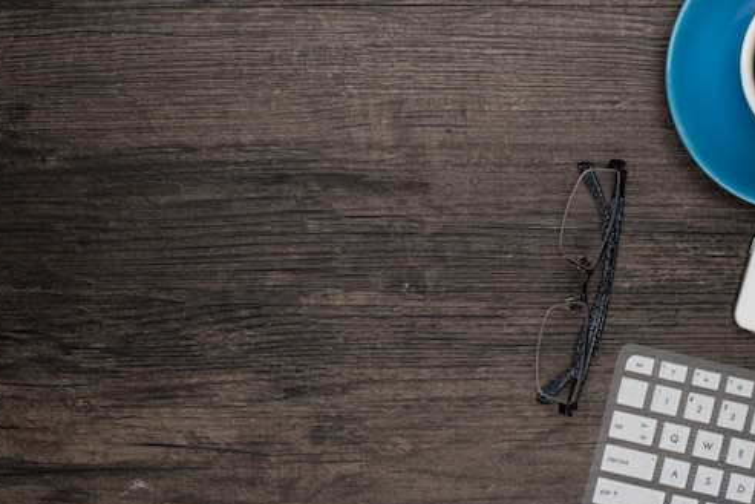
(1) How far does the eyeglass frame lie from the point of view of this shot? Give it in cm. Roughly is fine. Spell it out.
Solution: Eighty-eight centimetres.
(2) How far does the shift key at (x=628, y=497) lie from the point of view of this shot? Give it in cm. Roughly is fine. Spell it out.
Solution: Eighty-nine centimetres.
(3) How far does the spot at pixel (x=52, y=268) lie from the point of view of this shot? Give it in cm. Roughly is fine. Spell it out.
Solution: Eighty-nine centimetres.
(4) How far does the black eyeglasses lie from the point of view of this shot? Give it in cm. Roughly is fine. Spell it out.
Solution: Eighty-eight centimetres.
